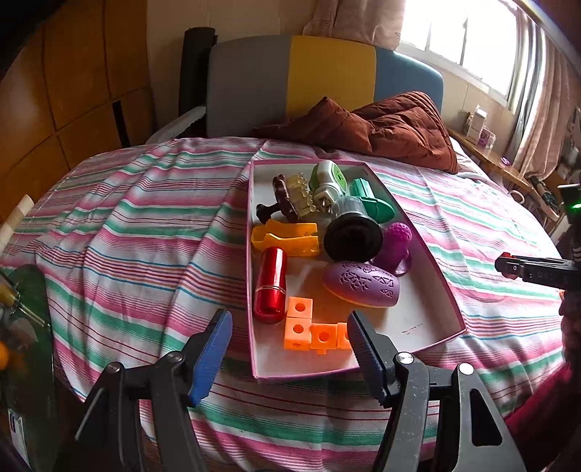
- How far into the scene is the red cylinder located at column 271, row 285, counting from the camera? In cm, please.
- 18 centimetres, roughly.
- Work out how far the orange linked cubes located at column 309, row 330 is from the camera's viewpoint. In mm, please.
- 158 millimetres, roughly.
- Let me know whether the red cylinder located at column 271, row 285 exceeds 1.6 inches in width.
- no
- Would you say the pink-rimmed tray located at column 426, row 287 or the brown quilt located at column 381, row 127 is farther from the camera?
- The brown quilt is further away.
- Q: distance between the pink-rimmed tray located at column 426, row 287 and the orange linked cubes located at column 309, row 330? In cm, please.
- Roughly 14 centimetres in a straight line.
